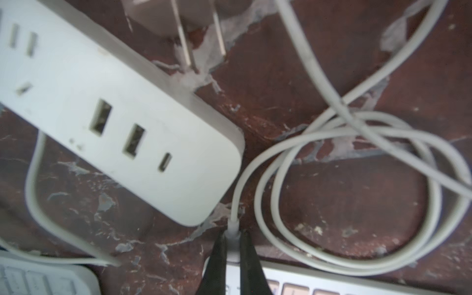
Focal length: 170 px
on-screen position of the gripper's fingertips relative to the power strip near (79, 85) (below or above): Below.
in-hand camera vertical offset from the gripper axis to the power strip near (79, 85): Up: 0.079 meters.
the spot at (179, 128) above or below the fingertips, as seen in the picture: Above.
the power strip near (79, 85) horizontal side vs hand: Left.
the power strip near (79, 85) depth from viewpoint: 0.058 meters.
